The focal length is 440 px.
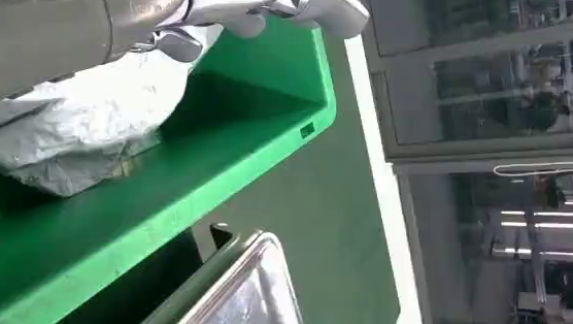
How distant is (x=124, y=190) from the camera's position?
0.248 metres

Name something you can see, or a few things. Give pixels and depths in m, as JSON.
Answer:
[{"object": "crate wall", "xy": [149, 195], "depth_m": 0.230}]

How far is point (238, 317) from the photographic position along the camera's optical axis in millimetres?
292

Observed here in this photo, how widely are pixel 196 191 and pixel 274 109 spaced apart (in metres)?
0.150

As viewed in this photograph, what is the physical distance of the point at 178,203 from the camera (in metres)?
0.216

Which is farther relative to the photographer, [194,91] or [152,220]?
[194,91]

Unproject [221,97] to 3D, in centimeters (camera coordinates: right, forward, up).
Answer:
(-5.7, 38.1, 5.6)

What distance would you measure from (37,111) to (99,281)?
9.5 centimetres

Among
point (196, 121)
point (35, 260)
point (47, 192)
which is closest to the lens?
point (35, 260)

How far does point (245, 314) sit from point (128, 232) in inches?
5.37

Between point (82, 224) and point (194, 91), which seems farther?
point (194, 91)

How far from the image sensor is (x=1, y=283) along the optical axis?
0.165 meters

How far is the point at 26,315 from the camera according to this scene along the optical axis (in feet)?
0.498

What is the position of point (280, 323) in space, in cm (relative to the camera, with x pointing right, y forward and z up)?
(-0.5, 33.1, -11.9)

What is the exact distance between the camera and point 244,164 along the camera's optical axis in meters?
0.259

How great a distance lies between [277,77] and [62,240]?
214mm

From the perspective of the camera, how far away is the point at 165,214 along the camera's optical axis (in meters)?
0.208

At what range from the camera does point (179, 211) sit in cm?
21.6
